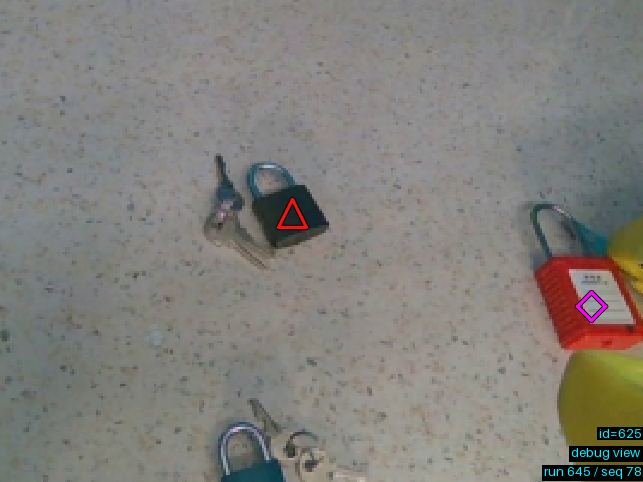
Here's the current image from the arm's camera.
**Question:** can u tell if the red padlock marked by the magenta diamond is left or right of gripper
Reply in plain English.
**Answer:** Hmm, right.

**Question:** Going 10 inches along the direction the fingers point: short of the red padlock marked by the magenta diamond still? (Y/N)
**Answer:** N.

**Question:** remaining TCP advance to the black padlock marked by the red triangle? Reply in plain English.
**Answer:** Approx. 7.7 inches.

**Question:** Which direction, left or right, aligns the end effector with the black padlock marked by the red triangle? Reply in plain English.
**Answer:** Right for the black padlock marked by the red triangle.

